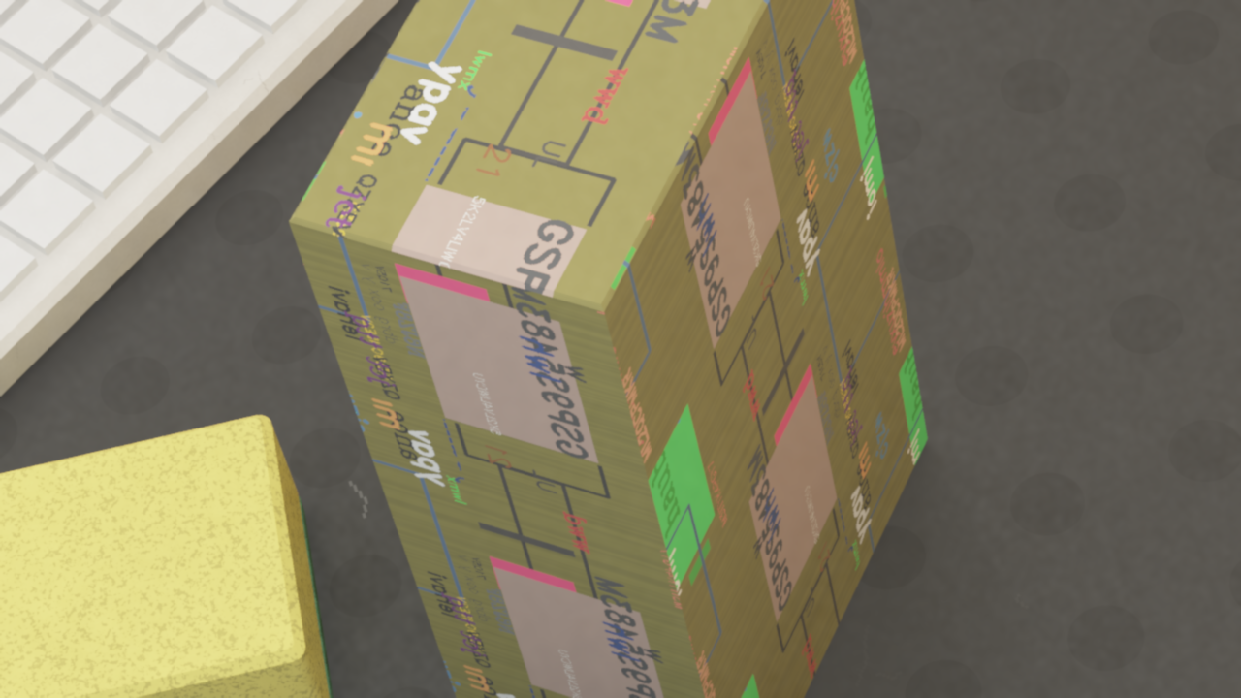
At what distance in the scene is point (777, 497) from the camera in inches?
33.86

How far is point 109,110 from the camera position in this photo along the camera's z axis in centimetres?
101.2

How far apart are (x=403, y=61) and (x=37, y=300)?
22.2 centimetres

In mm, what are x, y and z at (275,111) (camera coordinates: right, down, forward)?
(-79, -55, 1016)

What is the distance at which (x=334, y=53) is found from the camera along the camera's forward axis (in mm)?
1024

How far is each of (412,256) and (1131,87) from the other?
0.908 feet

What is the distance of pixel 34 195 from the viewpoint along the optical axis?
997mm

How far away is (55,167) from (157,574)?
0.13m

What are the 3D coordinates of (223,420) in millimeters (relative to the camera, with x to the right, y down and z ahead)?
(-87, 16, 974)

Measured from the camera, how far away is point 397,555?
37.28 inches

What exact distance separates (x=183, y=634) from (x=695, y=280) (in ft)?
0.55

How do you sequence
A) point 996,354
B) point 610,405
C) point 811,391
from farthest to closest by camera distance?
point 996,354
point 811,391
point 610,405

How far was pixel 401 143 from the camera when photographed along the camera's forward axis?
0.78 m

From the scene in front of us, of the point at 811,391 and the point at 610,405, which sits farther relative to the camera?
the point at 811,391

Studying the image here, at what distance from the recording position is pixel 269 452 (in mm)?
923

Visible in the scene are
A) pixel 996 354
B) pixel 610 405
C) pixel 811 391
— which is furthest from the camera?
pixel 996 354

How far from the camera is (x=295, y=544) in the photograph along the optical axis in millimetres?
921

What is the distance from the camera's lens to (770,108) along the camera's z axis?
798 mm

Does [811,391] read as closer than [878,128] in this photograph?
Yes

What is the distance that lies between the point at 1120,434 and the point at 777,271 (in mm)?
140

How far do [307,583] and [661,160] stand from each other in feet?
0.65

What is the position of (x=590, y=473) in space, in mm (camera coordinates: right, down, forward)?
(-5, 22, 798)
